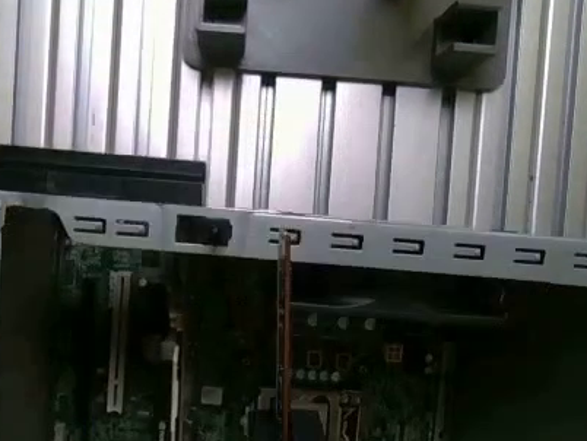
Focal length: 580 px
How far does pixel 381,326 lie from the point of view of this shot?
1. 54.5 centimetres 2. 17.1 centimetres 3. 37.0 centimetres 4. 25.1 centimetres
3
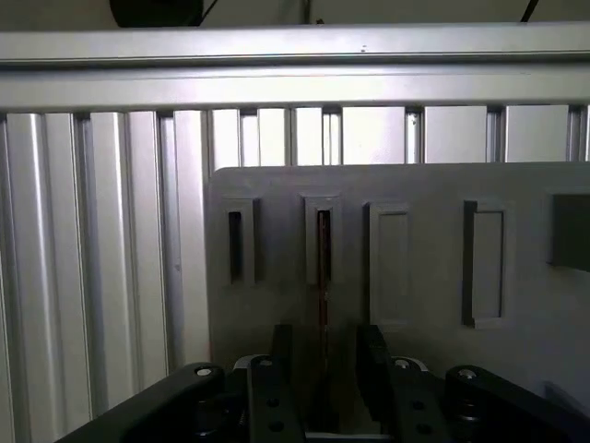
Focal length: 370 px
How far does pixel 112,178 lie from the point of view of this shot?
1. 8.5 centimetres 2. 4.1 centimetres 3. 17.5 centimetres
3
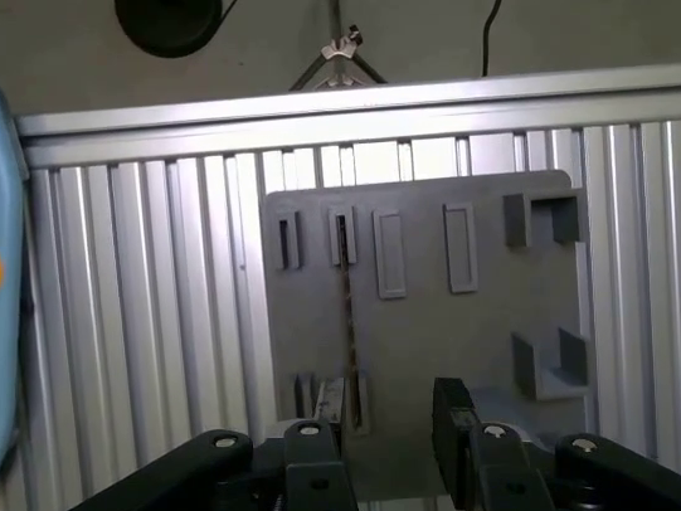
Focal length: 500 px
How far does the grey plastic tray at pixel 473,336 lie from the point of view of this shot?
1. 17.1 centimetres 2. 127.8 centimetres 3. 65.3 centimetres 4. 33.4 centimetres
4
